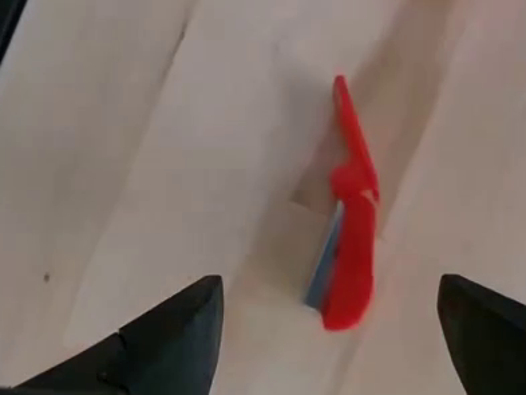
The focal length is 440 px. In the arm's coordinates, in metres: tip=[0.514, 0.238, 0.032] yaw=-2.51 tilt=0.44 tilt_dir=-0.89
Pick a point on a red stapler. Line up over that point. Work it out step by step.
Red stapler: pixel (348, 210)
Going straight down, the gripper lands at: (336, 284)
Offset right in the picture ~ 0.004 m
Offset up in the picture ~ 0.022 m
Picture right, in the arm's axes = (cos(yaw), sin(yaw)) = (cos(-2.51), sin(-2.51)) = (-0.807, -0.590)
Picture up, in the arm's axes = (-sin(yaw), cos(yaw)) = (0.590, -0.807)
Move = offset right * picture right + offset up * picture up = 0.004 * (-0.807, -0.590) + 0.022 * (0.590, -0.807) = (0.010, -0.020) m
Goal = tip + move = (0.514, 0.238) + (0.010, -0.020) = (0.524, 0.218) m
Length of the move = sqrt(0.010**2 + (-0.020)**2) = 0.022 m
Lined up before the move (within 0.02 m)? 0.022 >= 0.02, so no
